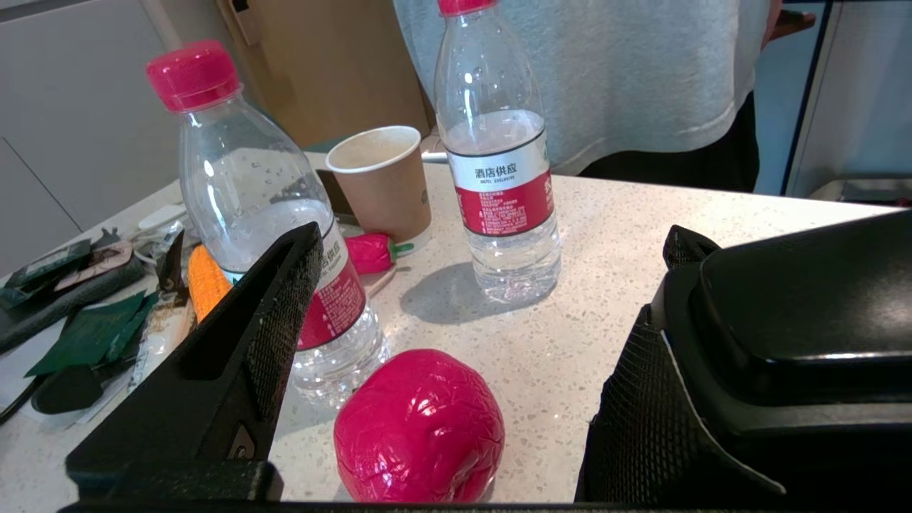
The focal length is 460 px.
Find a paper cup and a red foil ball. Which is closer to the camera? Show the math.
Paper cup: pixel (384, 182), depth ≈ 35.9 cm
Red foil ball: pixel (419, 426), depth ≈ 19.4 cm
Depths: 19.4 < 35.9
Closer: red foil ball
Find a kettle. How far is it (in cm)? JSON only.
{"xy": [804, 320], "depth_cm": 7.0}
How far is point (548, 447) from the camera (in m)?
0.245
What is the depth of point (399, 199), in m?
0.372
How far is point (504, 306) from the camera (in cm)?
33.5
